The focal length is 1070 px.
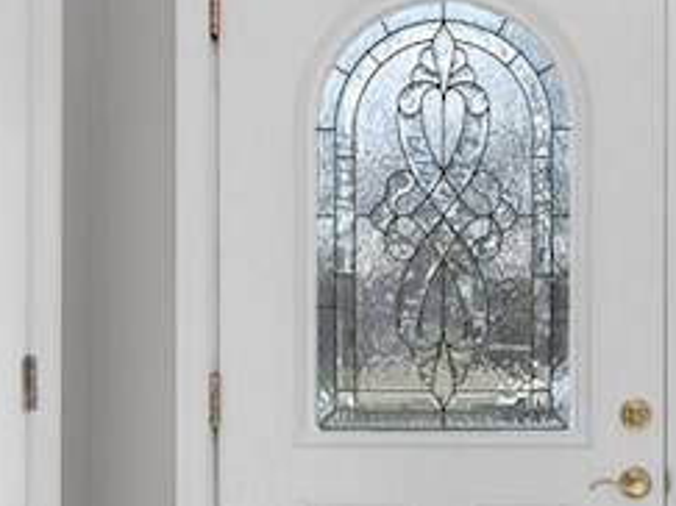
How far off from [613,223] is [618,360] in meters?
0.27

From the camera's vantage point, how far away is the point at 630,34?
7.01 ft

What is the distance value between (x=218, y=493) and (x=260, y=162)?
2.21 feet

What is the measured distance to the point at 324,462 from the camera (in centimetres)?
215

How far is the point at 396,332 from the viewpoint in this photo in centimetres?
217

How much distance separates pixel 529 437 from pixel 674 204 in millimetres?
548

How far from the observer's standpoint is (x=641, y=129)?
2.11 meters

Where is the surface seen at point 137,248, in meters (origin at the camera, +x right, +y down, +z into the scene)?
(-0.39, 0.00, 2.23)

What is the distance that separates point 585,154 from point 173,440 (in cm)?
101

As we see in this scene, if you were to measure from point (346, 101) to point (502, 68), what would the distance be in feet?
1.06

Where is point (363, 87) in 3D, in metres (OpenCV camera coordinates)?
(0.06, -0.33, 2.23)

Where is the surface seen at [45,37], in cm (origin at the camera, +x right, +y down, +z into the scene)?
(-50, -37, 204)

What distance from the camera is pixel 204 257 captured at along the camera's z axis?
86.5 inches

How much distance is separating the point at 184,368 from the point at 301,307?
0.26m

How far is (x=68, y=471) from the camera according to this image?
2.07 meters

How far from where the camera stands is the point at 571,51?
2158 mm

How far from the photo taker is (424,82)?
2.21 metres

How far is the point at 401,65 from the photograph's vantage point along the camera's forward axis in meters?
2.22
